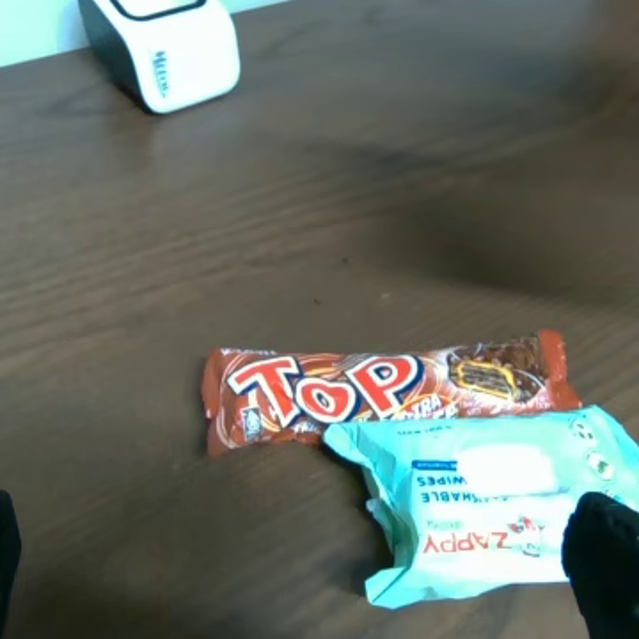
1. With depth held fixed, what translation aligns the gripper with the white barcode scanner? (in inches) Answer in a sentence.
The planar move that aligns the end effector with the white barcode scanner is 3.5 inches left and 2.8 inches up.
2. How far laterally do the gripper fingers have to travel to be aligned with the green wipes pack? (in inches) Answer in a sentence.
The side-to-side move that centers the gripper on the green wipes pack is 2.8 inches right.
3. Does the hand's line of travel pass the red Top chocolate bar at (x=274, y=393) at a distance of 1.3 inches or less? Yes or no?
No
